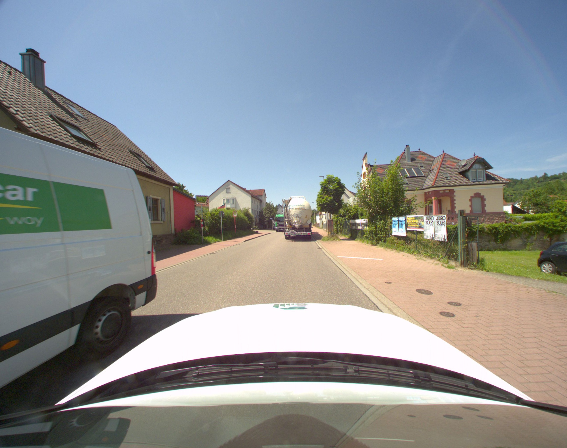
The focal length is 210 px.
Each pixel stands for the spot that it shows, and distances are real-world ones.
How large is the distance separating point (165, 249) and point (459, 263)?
765 cm

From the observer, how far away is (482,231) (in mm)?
22096

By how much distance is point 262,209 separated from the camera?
61.9m

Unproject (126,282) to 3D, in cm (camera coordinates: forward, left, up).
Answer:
(288, 219, -79)

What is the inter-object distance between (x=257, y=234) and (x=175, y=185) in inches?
601

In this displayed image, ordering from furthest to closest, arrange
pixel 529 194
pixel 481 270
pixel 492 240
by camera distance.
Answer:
1. pixel 529 194
2. pixel 492 240
3. pixel 481 270

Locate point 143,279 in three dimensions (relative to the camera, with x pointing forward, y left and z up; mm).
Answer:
(3463, 2348, -907)

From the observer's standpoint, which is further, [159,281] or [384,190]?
[384,190]

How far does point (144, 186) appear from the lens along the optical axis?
139 inches

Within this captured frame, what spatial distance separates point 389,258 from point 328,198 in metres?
8.56

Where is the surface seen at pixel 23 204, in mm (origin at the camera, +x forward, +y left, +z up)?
(1854, 2311, 153)

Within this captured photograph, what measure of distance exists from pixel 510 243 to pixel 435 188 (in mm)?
9672

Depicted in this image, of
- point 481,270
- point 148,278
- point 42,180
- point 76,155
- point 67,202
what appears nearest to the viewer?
point 42,180

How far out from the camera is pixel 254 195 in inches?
2354

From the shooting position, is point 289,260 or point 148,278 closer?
point 148,278

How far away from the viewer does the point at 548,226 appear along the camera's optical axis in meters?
21.0

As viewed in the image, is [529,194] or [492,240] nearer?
[492,240]

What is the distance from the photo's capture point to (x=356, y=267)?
7.08 metres

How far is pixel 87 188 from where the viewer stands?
250cm

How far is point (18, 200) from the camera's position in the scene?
1830 mm

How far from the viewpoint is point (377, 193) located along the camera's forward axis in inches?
445

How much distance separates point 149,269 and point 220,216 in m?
16.9

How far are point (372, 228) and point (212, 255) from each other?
8964 millimetres
